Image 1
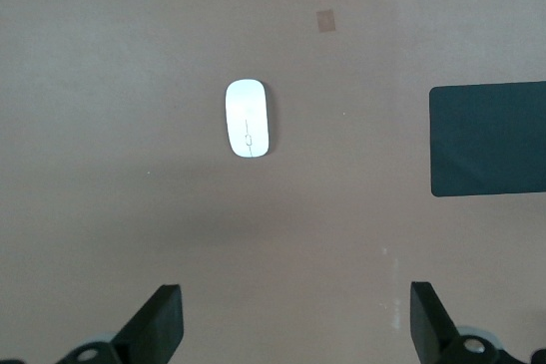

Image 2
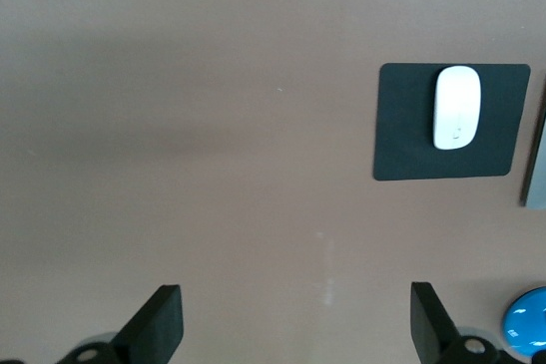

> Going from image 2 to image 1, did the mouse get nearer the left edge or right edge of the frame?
left edge
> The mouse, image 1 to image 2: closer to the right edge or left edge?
right edge
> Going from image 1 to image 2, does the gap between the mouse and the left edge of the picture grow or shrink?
grow
